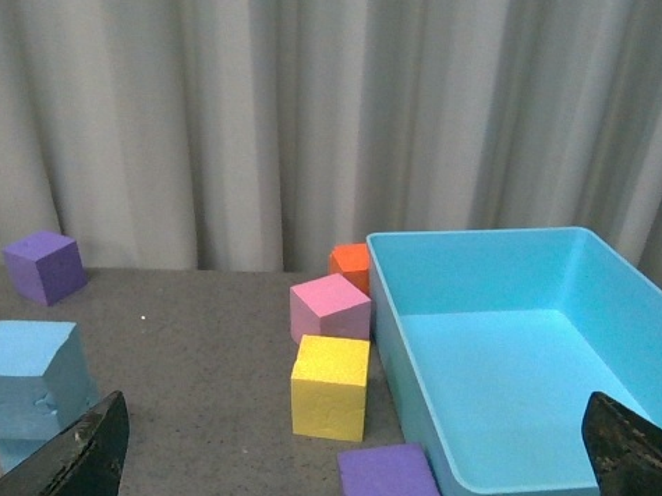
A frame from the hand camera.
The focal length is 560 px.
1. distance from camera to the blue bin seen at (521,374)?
approximately 21.1 in
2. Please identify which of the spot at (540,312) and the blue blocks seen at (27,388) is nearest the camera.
the blue blocks seen at (27,388)
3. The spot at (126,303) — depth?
approximately 25.2 in
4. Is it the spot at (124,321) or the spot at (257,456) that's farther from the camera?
the spot at (124,321)
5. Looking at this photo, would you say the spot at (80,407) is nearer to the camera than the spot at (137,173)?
yes
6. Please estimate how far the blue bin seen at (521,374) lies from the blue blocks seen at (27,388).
approximately 16.9 in
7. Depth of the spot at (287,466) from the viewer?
approximately 17.0 in
